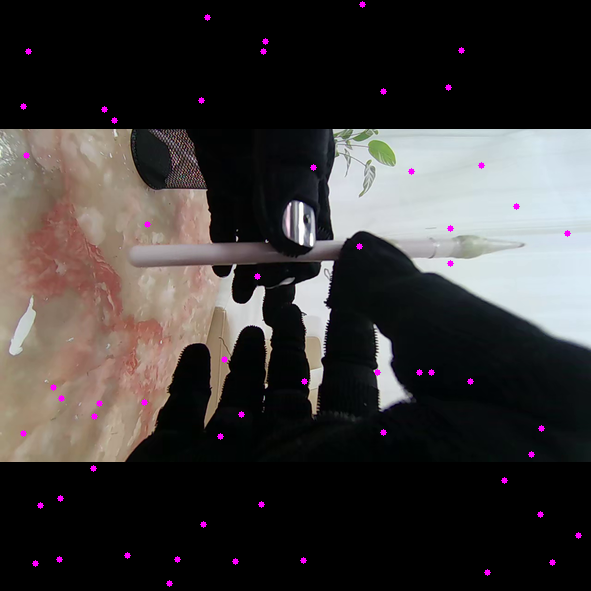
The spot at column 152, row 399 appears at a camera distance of 0.37 meters.
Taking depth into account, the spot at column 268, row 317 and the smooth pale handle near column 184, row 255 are 0.08 meters apart.
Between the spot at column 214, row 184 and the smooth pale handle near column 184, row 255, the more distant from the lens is the spot at column 214, row 184.
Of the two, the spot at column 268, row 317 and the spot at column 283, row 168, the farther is the spot at column 268, row 317.
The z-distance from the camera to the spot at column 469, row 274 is 0.64 meters.
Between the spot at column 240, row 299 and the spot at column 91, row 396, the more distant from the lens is the spot at column 91, row 396.
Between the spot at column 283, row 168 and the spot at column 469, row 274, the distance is 0.72 meters.
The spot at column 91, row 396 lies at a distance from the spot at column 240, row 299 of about 0.21 meters.
